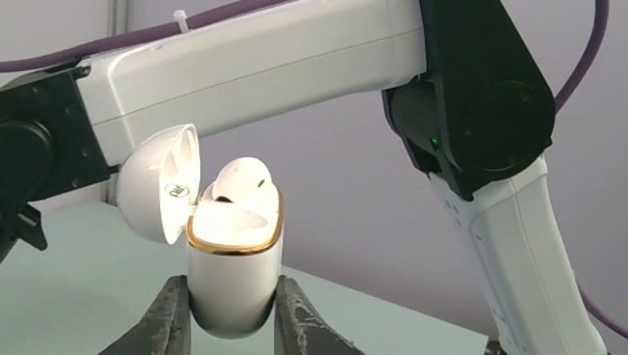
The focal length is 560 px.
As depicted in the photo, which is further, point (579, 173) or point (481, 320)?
point (481, 320)

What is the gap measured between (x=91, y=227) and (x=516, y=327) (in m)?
0.667

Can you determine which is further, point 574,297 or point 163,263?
point 163,263

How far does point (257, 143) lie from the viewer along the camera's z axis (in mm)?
894

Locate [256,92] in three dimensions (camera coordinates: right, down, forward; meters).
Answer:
(-0.031, -0.043, 0.289)

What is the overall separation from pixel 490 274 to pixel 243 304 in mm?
284

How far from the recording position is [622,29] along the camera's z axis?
0.695 meters

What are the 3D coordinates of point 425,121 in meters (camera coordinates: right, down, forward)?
(0.063, -0.031, 0.335)

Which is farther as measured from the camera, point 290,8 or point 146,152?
point 290,8

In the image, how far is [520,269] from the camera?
368mm

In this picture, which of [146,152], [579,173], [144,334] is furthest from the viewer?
[579,173]

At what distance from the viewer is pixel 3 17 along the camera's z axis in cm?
74.9

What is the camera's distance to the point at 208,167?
938 mm

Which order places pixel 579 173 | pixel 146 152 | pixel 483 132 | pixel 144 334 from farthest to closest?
1. pixel 579 173
2. pixel 483 132
3. pixel 146 152
4. pixel 144 334

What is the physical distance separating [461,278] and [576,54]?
12.68 inches

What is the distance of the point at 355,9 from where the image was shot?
289mm

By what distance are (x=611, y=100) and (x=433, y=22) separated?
1.680 feet

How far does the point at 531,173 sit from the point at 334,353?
0.281 metres

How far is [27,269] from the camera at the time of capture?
0.685 meters

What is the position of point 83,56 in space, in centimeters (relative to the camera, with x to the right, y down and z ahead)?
(-12.2, -6.4, 28.7)

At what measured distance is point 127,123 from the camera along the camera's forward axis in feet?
0.889

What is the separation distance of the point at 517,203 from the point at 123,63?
240mm

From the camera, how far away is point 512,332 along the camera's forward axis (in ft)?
1.325
